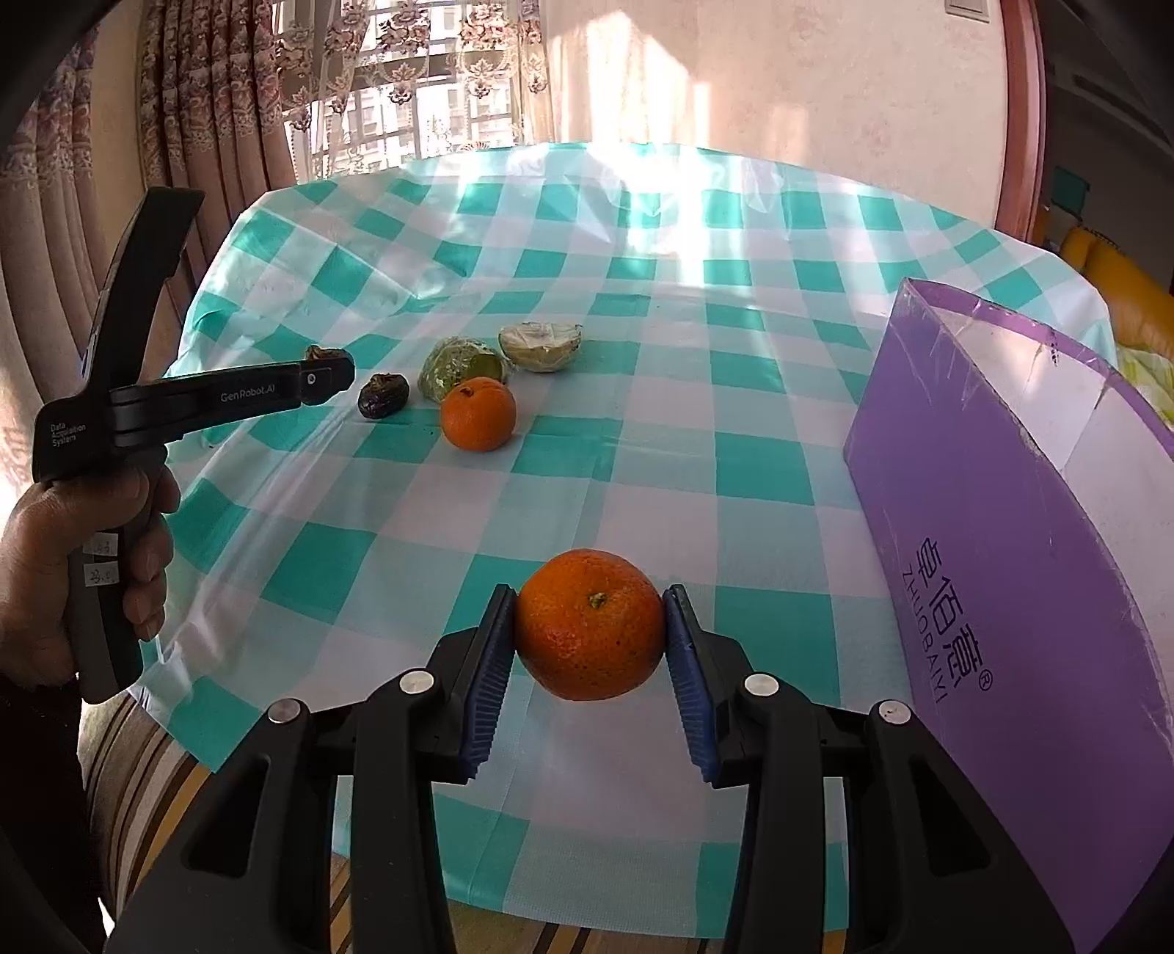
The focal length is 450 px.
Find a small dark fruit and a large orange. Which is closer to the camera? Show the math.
Small dark fruit: pixel (385, 392), depth ≈ 28.6 cm
Large orange: pixel (588, 627), depth ≈ 10.1 cm
Depths: 10.1 < 28.6
Closer: large orange
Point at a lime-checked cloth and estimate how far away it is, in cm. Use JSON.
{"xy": [731, 289], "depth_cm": 45.2}
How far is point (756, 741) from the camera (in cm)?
6.4
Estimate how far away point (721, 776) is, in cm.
6.1
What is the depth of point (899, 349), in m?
0.17
